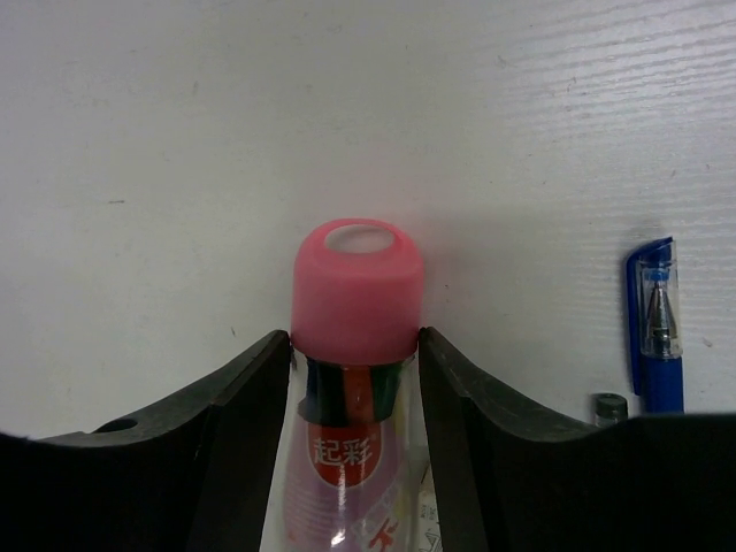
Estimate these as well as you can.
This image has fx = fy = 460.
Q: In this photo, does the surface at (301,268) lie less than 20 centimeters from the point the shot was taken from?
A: Yes.
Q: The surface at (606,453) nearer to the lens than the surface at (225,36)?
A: Yes.
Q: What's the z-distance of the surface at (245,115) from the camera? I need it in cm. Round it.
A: 17
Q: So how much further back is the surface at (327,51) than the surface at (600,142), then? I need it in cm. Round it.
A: 2
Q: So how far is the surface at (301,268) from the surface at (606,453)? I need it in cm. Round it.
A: 11
